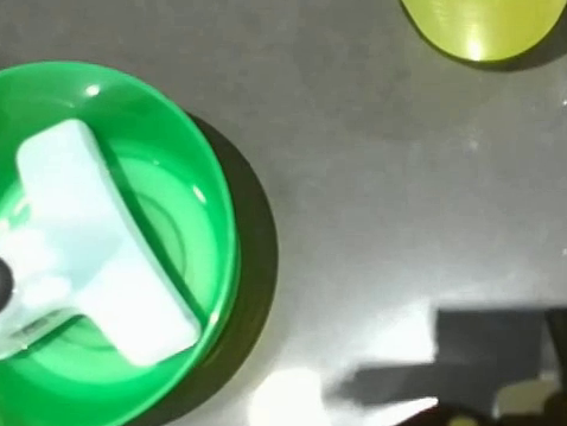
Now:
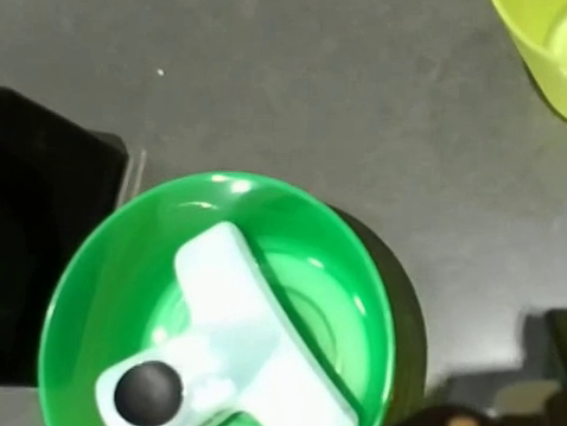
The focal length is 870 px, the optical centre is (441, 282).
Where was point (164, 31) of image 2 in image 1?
out of view
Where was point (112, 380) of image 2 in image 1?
out of view
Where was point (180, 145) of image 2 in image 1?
[36, 40]
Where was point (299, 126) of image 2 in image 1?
[163, 30]
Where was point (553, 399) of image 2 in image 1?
on the gripper
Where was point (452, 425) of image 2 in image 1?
on the gripper
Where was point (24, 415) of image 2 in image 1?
out of view
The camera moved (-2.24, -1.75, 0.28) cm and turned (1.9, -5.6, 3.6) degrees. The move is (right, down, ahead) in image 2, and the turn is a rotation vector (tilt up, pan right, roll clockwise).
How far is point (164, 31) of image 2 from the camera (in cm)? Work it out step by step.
Match in image 1: out of view, so can't triangulate
Depth by eye: about 35.5 cm
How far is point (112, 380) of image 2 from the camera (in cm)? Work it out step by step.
Match in image 1: out of view, so can't triangulate
Depth by eye: about 28.2 cm
